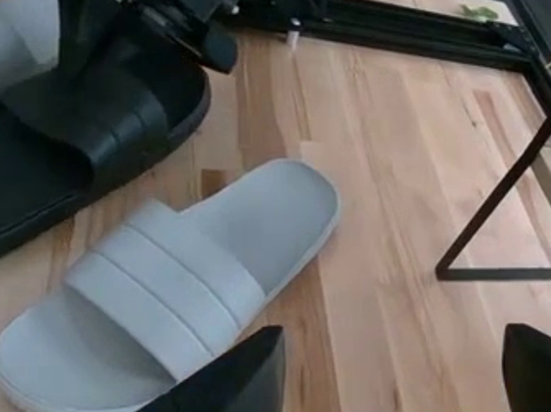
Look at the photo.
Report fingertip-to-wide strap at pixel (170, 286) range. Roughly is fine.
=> 22 cm.
